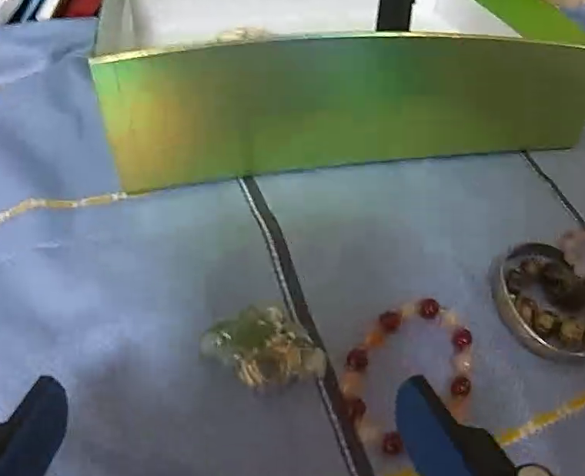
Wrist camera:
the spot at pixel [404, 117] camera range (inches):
9
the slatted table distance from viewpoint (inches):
not visible
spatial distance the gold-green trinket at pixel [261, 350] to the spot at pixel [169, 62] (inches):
4
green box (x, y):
[345, 110]
